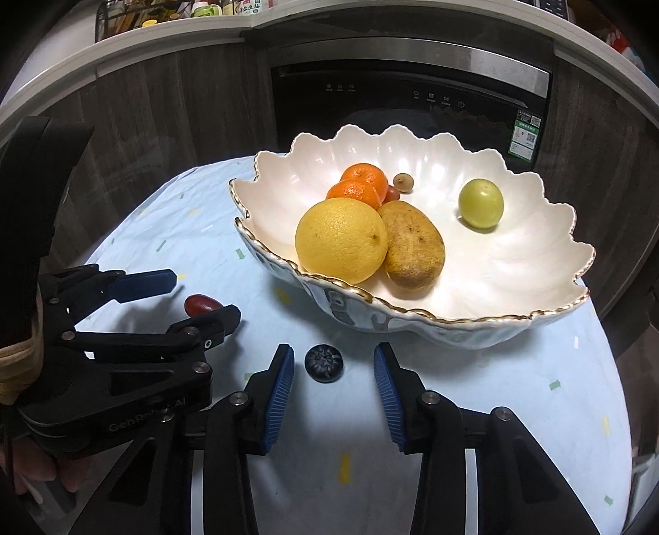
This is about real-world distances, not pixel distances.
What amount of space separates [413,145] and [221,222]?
23.9cm

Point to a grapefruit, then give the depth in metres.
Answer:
[341, 240], 0.133 metres

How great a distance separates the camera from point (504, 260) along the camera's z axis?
183 millimetres

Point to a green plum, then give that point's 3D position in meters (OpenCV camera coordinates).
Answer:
(481, 203), at (0.135, -0.073, 0.194)

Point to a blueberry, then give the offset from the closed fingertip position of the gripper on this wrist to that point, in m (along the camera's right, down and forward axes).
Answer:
(323, 364), offset (-0.006, 0.007, 0.002)

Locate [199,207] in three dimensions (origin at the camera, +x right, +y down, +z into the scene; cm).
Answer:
(-16.4, -9.3, 26.9)

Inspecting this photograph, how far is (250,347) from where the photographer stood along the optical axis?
149 mm

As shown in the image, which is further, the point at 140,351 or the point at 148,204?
the point at 148,204

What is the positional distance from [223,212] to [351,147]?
0.16 metres

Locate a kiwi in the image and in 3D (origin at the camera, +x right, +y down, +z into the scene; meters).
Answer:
(415,245), at (0.052, -0.024, 0.153)

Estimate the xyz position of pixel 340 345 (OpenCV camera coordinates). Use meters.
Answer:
(0.004, 0.037, 0.150)

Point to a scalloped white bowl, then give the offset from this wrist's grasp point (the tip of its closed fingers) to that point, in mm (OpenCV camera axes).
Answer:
(535, 264), offset (164, -52, 29)

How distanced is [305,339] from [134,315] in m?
0.15

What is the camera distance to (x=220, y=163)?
36.8 centimetres

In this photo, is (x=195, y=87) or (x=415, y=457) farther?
(x=195, y=87)

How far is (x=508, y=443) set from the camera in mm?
50

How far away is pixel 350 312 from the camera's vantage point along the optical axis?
100 mm

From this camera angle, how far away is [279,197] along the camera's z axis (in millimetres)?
206

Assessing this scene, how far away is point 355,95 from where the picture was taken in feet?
1.32

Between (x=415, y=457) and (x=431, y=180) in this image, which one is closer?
(x=415, y=457)

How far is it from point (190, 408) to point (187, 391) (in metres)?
0.01

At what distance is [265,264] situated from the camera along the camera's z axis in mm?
130
